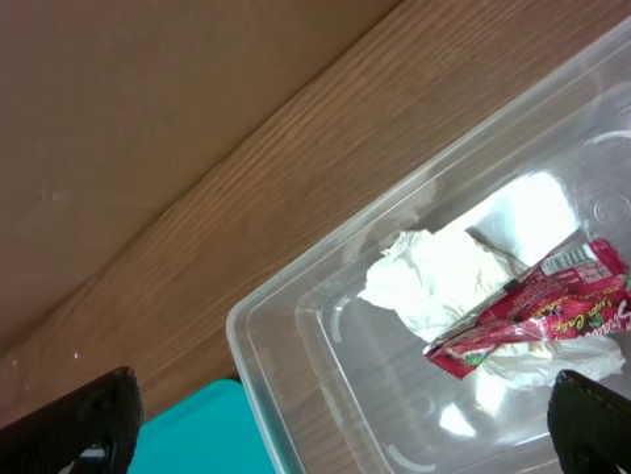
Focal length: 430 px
Okay, how far behind the surface at (x=249, y=192) does the surface at (x=59, y=328) sit (cm)? Don't use digits.
seventeen centimetres
Next: depth of the surface at (x=324, y=294) minus depth of the surface at (x=112, y=78). Report lengths in cm. Don't use digits.
five centimetres
Find the depth of the surface at (x=442, y=431). Report lengths in cm. Don't use digits.
thirty-two centimetres
How distant is the surface at (x=442, y=431) from the surface at (x=249, y=192) (cm)? Don't use digits.
twenty-eight centimetres
What's the depth to the surface at (x=49, y=354) (cm)? Don't use digits.
sixty-two centimetres
Now find how far the surface at (x=55, y=344) is from the surface at (x=112, y=78). Report lengths in cm. Don't use digits.
forty-five centimetres
the camera and the surface at (x=55, y=344) more than 90 centimetres apart? Answer yes or no.
no
The surface at (x=59, y=328) is how far from the surface at (x=49, y=354) (cm)? Don't use digits.
four centimetres
